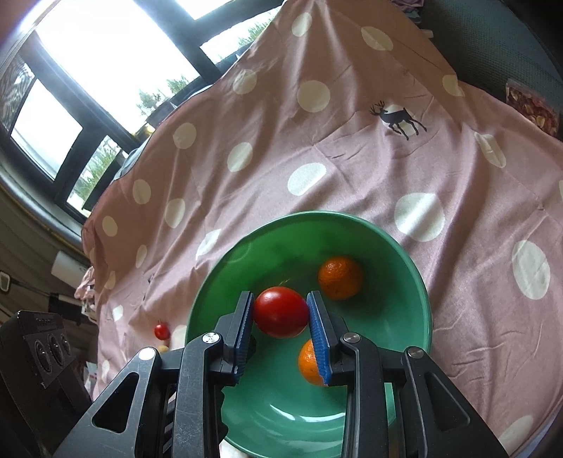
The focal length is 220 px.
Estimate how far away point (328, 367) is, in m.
0.069
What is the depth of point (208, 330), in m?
0.201
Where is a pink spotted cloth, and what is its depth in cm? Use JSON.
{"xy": [284, 135], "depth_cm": 39.3}
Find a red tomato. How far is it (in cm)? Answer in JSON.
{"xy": [280, 314], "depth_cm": 10.5}
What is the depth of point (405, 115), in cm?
27.7
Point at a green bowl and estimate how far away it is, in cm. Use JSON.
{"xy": [274, 414], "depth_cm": 16.0}
